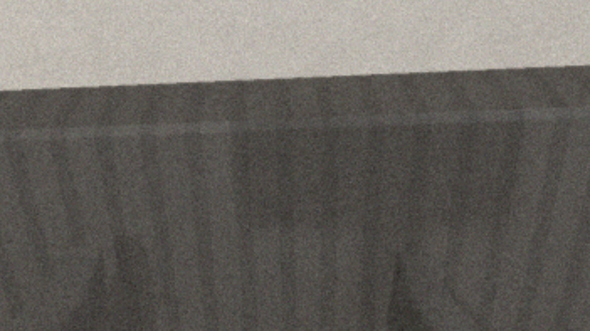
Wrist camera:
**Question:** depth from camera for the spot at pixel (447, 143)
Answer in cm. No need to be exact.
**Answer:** It's 17cm away.

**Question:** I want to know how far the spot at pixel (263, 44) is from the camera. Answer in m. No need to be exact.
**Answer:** About 1.12m.

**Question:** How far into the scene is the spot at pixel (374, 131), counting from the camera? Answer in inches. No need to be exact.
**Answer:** I'd estimate 7in.

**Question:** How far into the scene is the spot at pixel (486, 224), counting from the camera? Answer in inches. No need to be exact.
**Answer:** I'd say 7in.

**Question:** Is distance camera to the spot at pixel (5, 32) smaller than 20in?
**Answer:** No.

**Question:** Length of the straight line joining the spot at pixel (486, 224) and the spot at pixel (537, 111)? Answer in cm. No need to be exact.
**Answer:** I'd say 3cm.

